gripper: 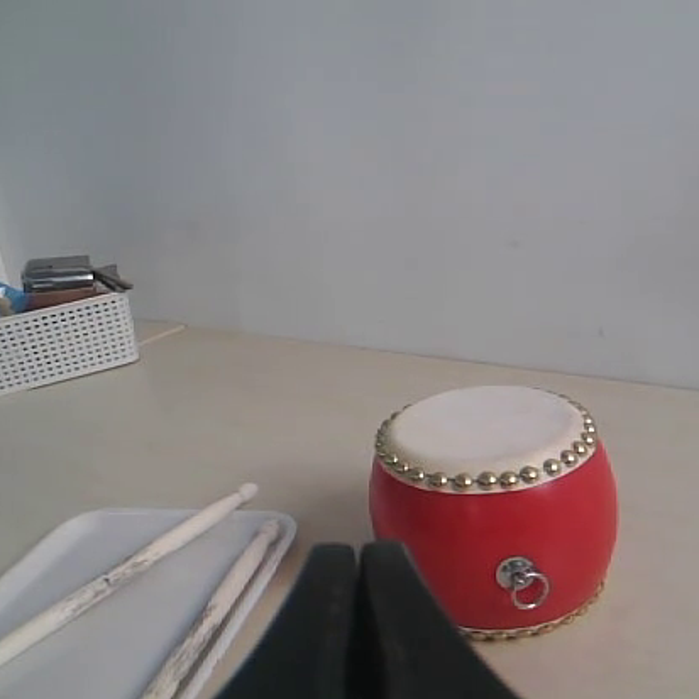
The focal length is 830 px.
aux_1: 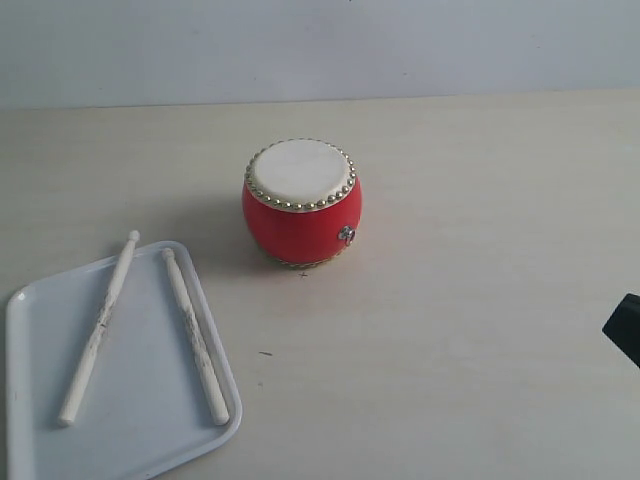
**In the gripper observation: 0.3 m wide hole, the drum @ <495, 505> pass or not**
Yes

